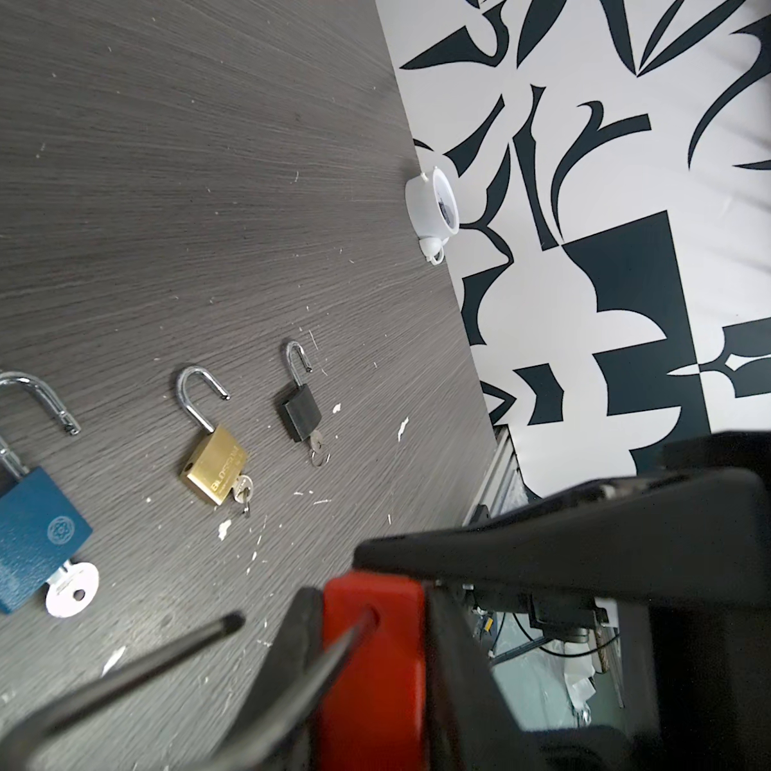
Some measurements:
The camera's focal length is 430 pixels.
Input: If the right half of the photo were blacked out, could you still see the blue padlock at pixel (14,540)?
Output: yes
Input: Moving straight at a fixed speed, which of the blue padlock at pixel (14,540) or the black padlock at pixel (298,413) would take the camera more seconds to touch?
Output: the black padlock
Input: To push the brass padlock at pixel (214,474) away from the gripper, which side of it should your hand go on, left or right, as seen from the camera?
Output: right
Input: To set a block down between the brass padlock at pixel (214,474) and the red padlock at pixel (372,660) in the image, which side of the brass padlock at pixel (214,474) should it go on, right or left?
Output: right
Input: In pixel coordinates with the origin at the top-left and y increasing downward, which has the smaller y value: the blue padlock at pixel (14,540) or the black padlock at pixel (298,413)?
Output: the black padlock
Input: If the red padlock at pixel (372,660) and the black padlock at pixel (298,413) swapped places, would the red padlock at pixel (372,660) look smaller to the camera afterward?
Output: yes
